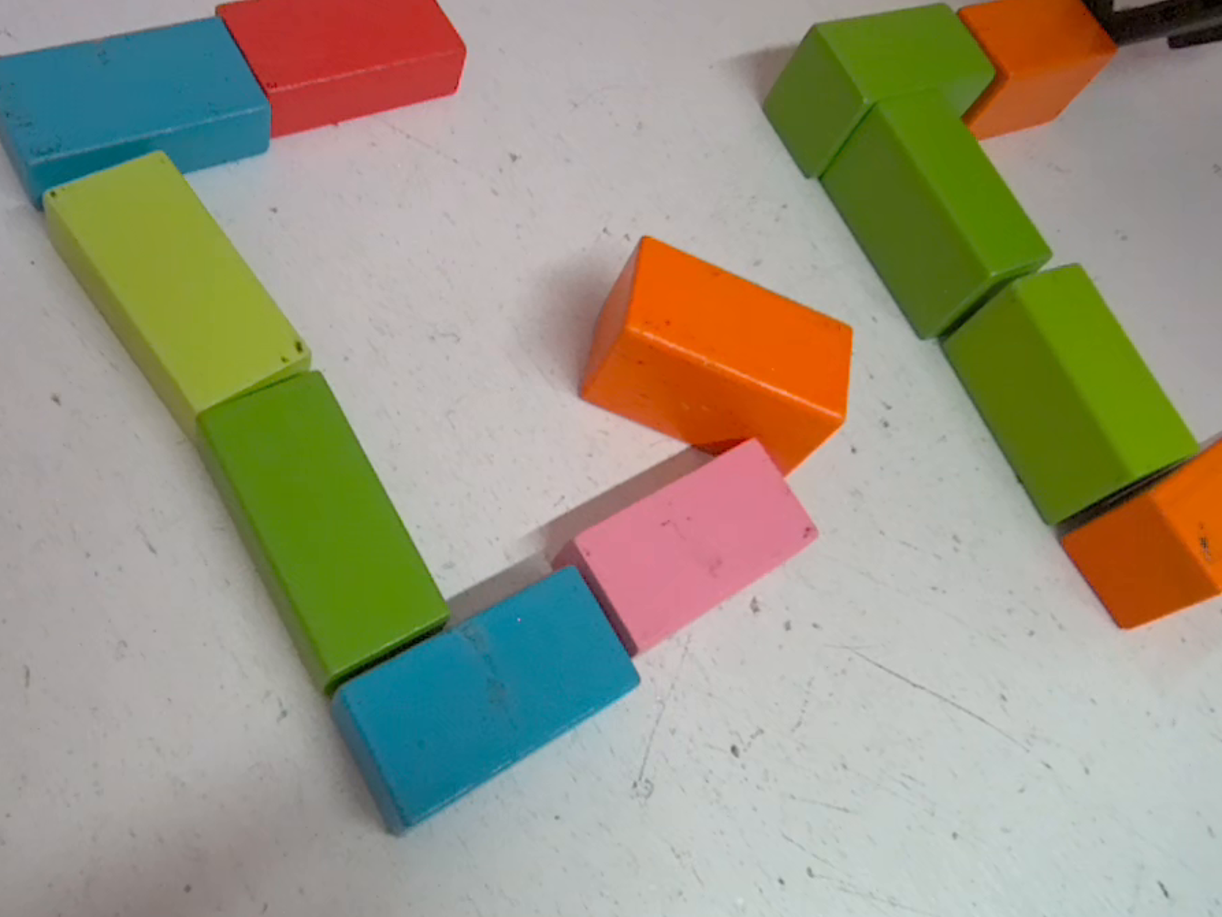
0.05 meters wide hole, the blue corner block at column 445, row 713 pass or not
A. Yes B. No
A. Yes
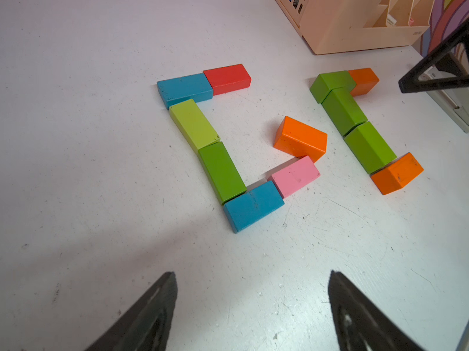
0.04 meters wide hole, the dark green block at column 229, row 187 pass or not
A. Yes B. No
A. Yes
